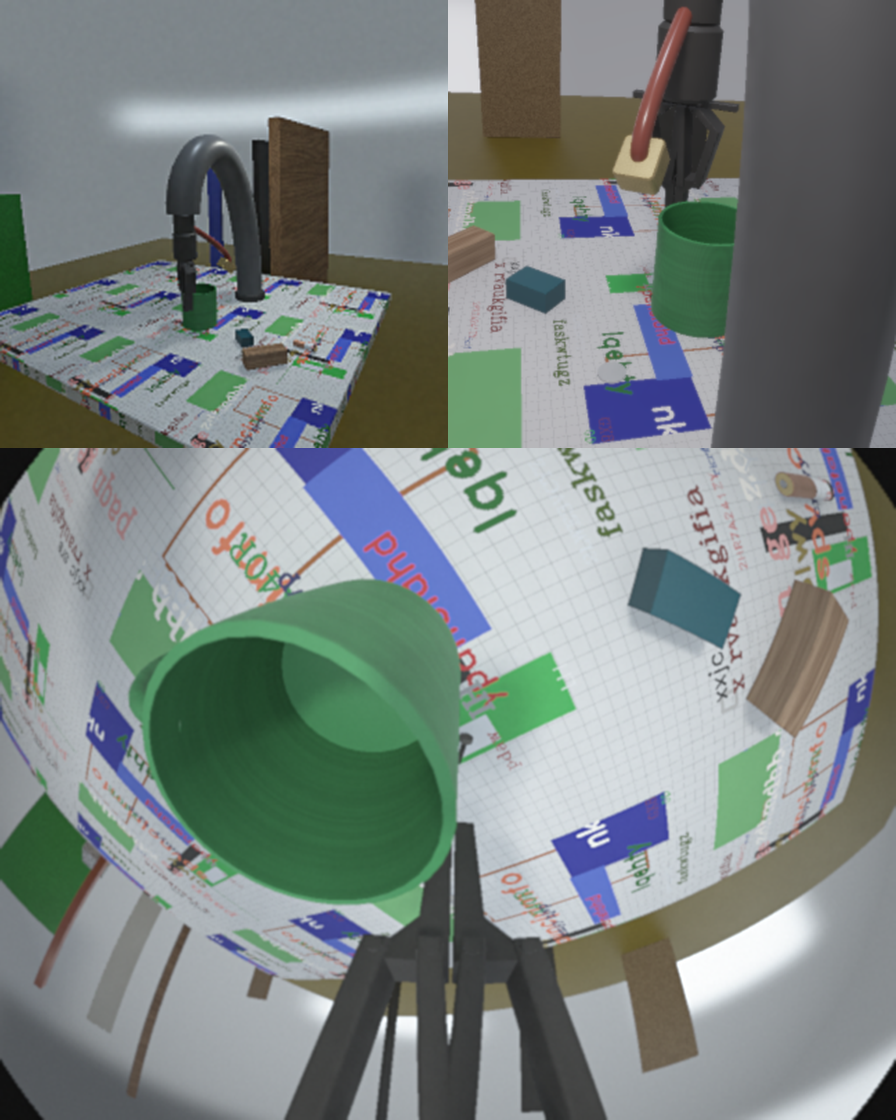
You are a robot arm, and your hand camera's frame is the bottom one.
The estimated depth of the mug at (312, 741) from the camera is 15.4 centimetres.
Taking depth into account, the mug at (312, 741) and the point at (500, 895) are 18.7 centimetres apart.
Relative to the block at (684, 595), the bolt at (464, 740) is further back by 6.6 centimetres.
The point at (420, 672) sits 6.7 centimetres from the camera.
The camera sees the point at (470, 693) at a depth of 14.9 centimetres.
The segment joining the block at (684, 595) and the point at (517, 674) has a length of 8.4 centimetres.
From the bolt at (464, 740) to the point at (99, 750) it is 32.6 centimetres.
The range from the camera to the point at (500, 895) is 25.4 centimetres.
